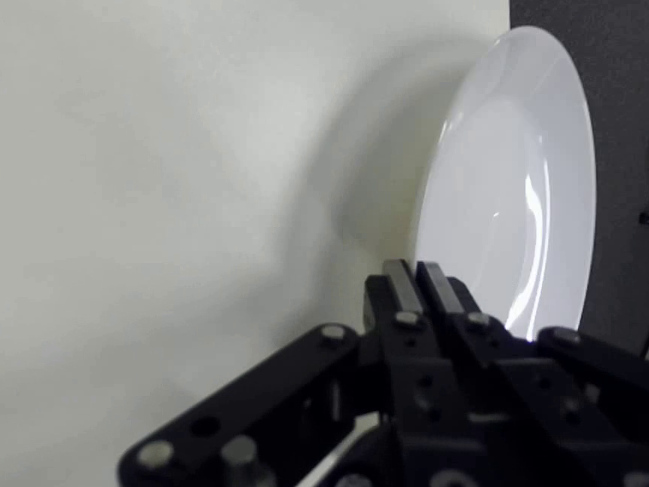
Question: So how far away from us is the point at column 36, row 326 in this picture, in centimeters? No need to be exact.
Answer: 11 cm

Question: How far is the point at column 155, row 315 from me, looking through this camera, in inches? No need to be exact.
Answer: 5 in

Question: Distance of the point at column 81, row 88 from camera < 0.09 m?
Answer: no

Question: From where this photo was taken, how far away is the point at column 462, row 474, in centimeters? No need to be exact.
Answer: 7 cm

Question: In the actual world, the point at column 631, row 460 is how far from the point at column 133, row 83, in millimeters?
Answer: 123 mm

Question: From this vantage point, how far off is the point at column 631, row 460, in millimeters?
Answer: 77 mm

